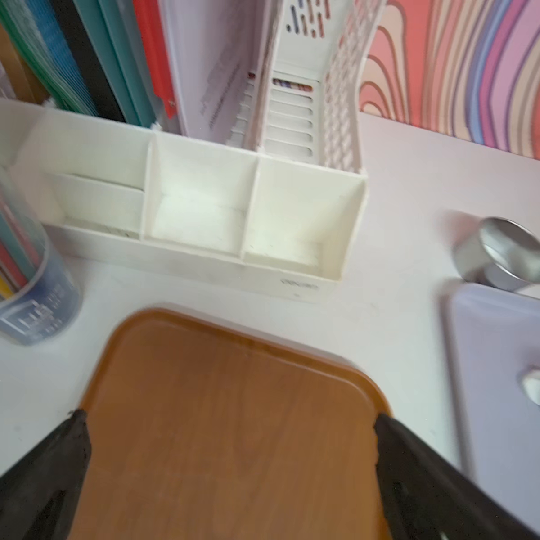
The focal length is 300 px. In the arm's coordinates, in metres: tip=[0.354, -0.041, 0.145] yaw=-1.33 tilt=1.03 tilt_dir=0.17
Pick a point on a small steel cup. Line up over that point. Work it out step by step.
Small steel cup: pixel (505, 255)
Where the gripper would land: (205, 453)
Gap right in the image ≈ 0.281 m
Gap up in the image ≈ 0.153 m
Image right, in the arm's axes = (cos(yaw), sin(yaw)) = (cos(-1.33), sin(-1.33)) = (0.238, -0.971)
Image up, in the arm's axes = (-sin(yaw), cos(yaw)) = (0.971, 0.238)
Move = gap right × image right + gap up × image up = 0.281 × (0.238, -0.971) + 0.153 × (0.971, 0.238) = (0.215, -0.236) m
Target = tip + move = (0.354, -0.041) + (0.215, -0.236) = (0.569, -0.277) m
Distance to move = √(0.215² + (-0.236)²) = 0.319 m
Lined up before moving (within 0.02 m)? 0.319 ≥ 0.02, so no
